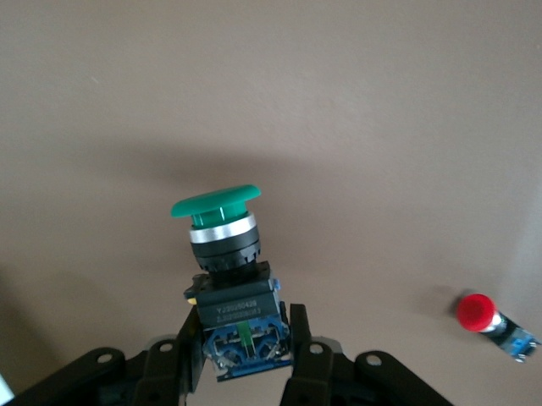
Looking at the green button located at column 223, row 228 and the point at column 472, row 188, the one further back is the point at column 472, row 188.
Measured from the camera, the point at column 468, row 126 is 312 mm away.
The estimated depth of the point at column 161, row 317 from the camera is 342 mm.
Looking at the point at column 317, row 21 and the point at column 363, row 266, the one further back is the point at column 363, row 266.
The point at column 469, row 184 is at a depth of 323 mm.
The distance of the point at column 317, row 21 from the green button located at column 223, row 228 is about 239 mm.
